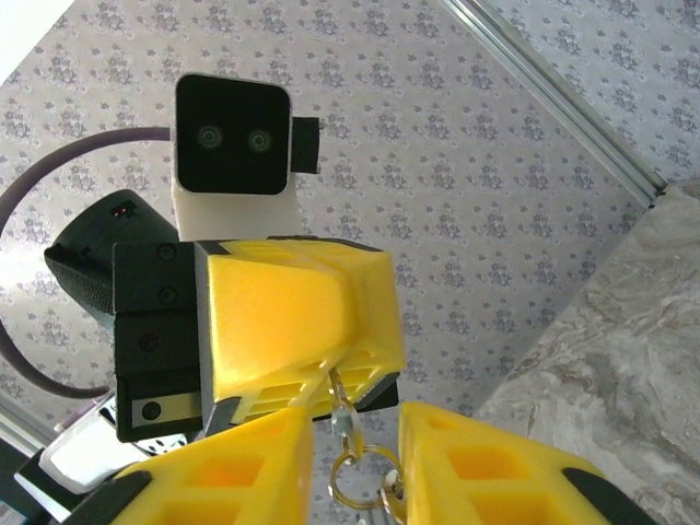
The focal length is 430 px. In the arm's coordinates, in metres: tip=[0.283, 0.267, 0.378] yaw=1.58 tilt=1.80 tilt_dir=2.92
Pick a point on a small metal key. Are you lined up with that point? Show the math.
Small metal key: at (338, 385)
Going straight down, the gripper lands at: (356, 424)
Gap right in the picture ≈ 0.001 m
Gap up in the picture ≈ 0.009 m
Picture right, in the arm's axes = (cos(yaw), sin(yaw)) = (cos(1.58), sin(1.58)) = (-0.009, 1.000)
Picture up, in the arm's axes = (-sin(yaw), cos(yaw)) = (-1.000, -0.009)
Move = gap right × picture right + gap up × picture up = 0.001 × (-0.009, 1.000) + 0.009 × (-1.000, -0.009) = (-0.009, 0.001) m
New position = tip + move = (0.283, 0.267) + (-0.009, 0.001) = (0.274, 0.268) m
Length of the move = √((-0.009)² + 0.001²) = 0.009 m
Lined up (within 0.02 m)? 0.009 < 0.02, so yes
